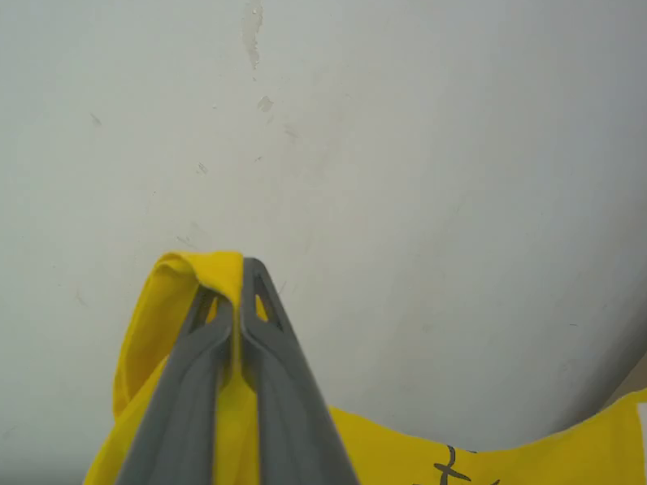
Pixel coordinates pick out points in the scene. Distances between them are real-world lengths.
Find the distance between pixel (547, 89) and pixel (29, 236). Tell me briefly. Estimated: 65.8cm.
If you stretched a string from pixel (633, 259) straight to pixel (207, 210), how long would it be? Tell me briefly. Just about 72.7cm.
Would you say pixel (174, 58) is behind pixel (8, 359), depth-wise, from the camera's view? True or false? False
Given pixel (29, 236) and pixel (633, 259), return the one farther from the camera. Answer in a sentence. It would be pixel (633, 259).
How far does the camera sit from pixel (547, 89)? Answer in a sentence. It's 56.2cm away.
